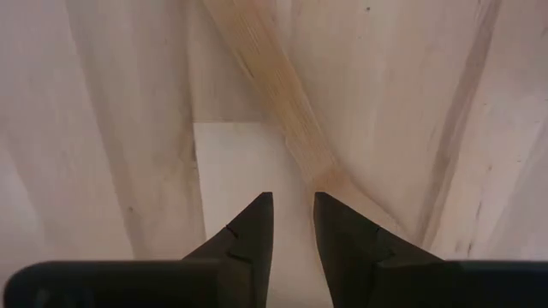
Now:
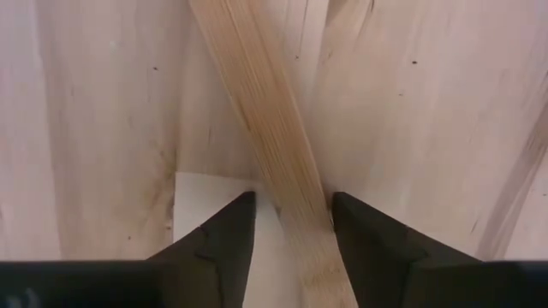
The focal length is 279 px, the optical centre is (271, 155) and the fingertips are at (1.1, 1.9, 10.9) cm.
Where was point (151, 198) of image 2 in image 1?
[177, 147]
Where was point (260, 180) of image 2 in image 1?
[266, 121]
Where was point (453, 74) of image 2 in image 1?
[399, 15]
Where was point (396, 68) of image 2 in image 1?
[354, 14]
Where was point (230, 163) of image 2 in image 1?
[237, 108]
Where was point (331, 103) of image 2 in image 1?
[307, 50]
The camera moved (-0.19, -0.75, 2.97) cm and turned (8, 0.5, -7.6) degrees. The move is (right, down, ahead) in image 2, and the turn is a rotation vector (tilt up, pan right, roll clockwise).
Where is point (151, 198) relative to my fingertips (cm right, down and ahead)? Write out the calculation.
In image 1: (177, 147)
Lens distortion: small
Corrected for the turn = (177, 147) rotated by (-8, -0.5, 7.6) degrees = (173, 173)
Parallax in y = 173 - 198 = -25 px
Pixels from centre = 173 - 155 = 18 px
Depth = (focal length * move down - pixels from centre * move ahead) / parallax = (279 * (-0.75) - 18 * 2.97) / (-25) = (-209.25 - 53.46) / (-25) = -262.71 / (-25) = 10.5 cm
Right of the camera = (x - centre x) * depth / focal length = (151 - 271) * 10.5 / 279 = -4.5 cm
Down from the camera = (y - centre y) * depth / focal length = (198 - 155) * 10.5 / 279 = 1.6 cm
Offset = (right, down, depth) - fingertips = (-4.5, 1.6, 10.5) - (1.1, 1.9, 10.9) = (-5.6, -0.3, -0.4) cm
Between the fingers? no
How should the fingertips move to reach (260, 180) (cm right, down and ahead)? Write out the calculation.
In image 1: (266, 121)
Lens distortion: small
Corrected for the turn = (266, 121) rotated by (-8, -0.5, 7.6) degrees = (266, 159)
Parallax in y = 159 - 180 = -21 px
Pixels from centre = 159 - 155 = 4 px
Depth = (focal length * move down - pixels from centre * move ahead) / parallax = (279 * (-0.75) - 4 * 2.97) / (-21) = (-209.25 - 11.88) / (-21) = -221.13 / (-21) = 10.5 cm
Right of the camera = (x - centre x) * depth / focal length = (260 - 271) * 10.5 / 279 = -0.4 cm
Down from the camera = (y - centre y) * depth / focal length = (180 - 155) * 10.5 / 279 = 0.9 cm
Offset = (right, down, depth) - fingertips = (-0.4, 0.9, 10.5) - (1.1, 1.9, 10.9) = (-1.5, -1.0, -0.4) cm
Between the fingers? yes
